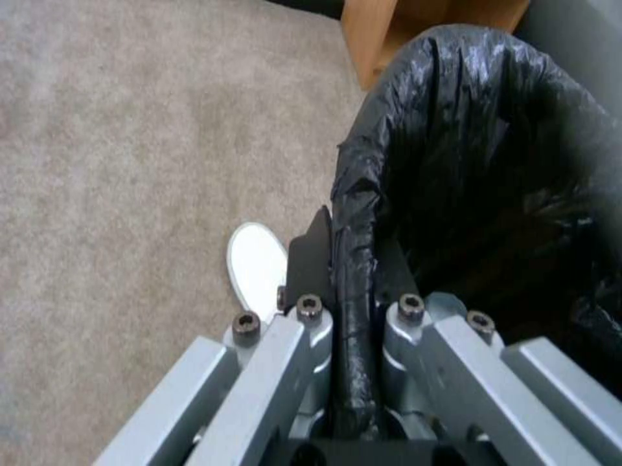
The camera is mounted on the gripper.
<question>Using depth, how far is the spot at (259,74) from the carpet located at (116,161)?
A) 61.3 centimeters B) 93.4 centimeters C) 40.2 centimeters</question>
<answer>C)</answer>
<question>Which of these two is further from the camera: the spot at (259,74), the carpet located at (116,161)?
A) the spot at (259,74) B) the carpet located at (116,161)</question>
<answer>A)</answer>
<question>Given the spot at (309,105) and the spot at (238,262), return the one closer to the camera.
A) the spot at (309,105) B) the spot at (238,262)</question>
<answer>B)</answer>
<question>Which object has the greater depth, the spot at (72,153) or the spot at (82,420)?
A) the spot at (82,420) B) the spot at (72,153)</question>
<answer>B)</answer>
<question>Between the spot at (332,32) and the spot at (54,182), which is nearer the lens?
A) the spot at (332,32) B) the spot at (54,182)</question>
<answer>B)</answer>
<question>Estimate how far the spot at (54,182) lies from the spot at (238,262) in the physical scene.
A) 127.4 centimeters B) 65.5 centimeters C) 33.7 centimeters</question>
<answer>C)</answer>
